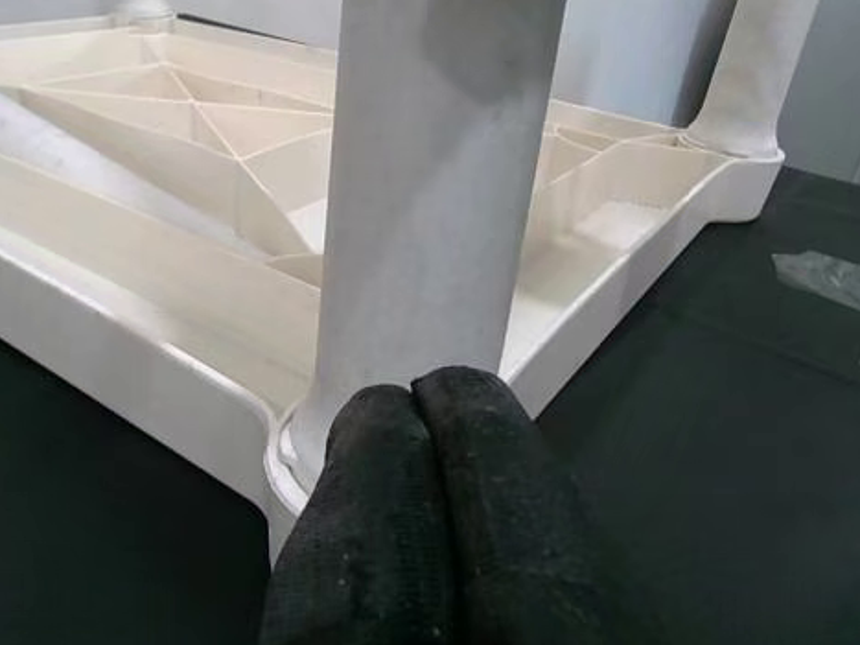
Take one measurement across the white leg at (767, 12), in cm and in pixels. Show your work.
Actual span ≈ 3.4 cm
Edge pixels: (738, 4), (809, 25)
Span in the image = √((809 - 738)² + (25 - 4)²) = 74 px
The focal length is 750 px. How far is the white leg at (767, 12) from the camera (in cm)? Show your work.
Depth = focal length × actual span / span in the image = 750 × 3.4 / 74 = 34.5 cm
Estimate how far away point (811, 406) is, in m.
0.27
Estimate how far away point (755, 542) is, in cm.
20.7
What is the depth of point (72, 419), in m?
0.22
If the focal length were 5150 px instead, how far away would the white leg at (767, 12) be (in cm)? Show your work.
Depth = focal length × actual span / span in the image = 5150 × 3.4 / 74 = 236.6 cm
